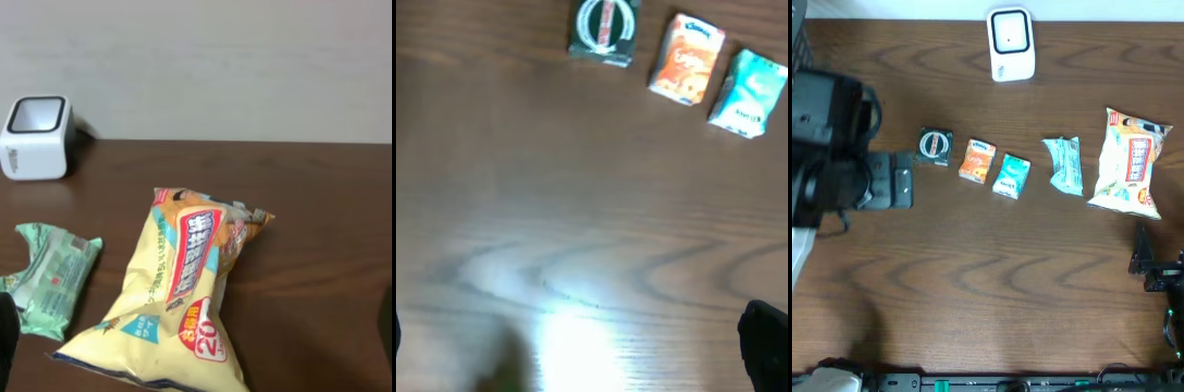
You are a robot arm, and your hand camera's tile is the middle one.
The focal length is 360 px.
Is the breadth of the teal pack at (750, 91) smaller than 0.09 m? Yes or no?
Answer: yes
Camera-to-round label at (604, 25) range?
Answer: 0.338 m
